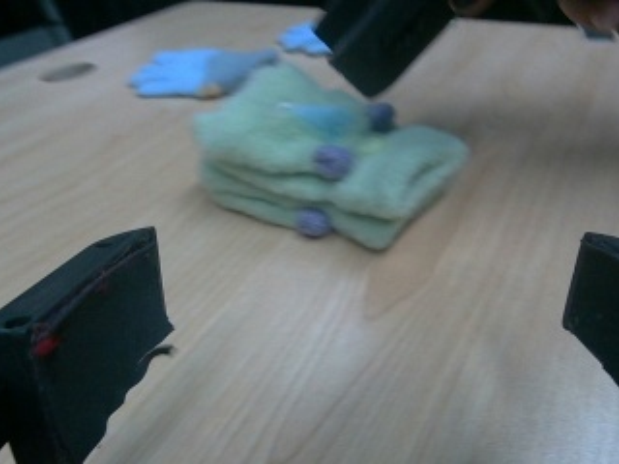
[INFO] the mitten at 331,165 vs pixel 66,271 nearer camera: pixel 66,271
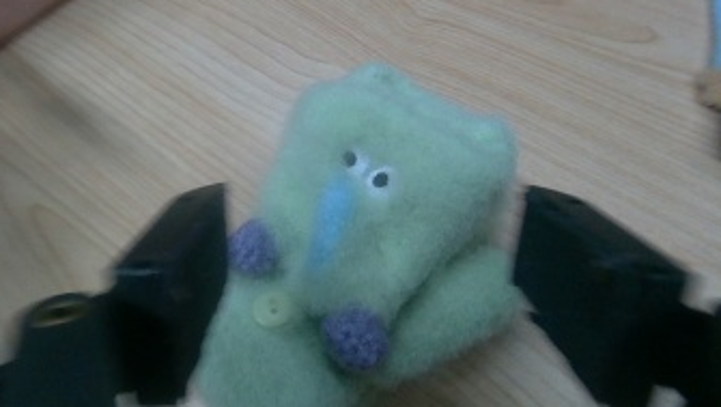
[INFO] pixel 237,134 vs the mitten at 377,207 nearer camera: the mitten at 377,207
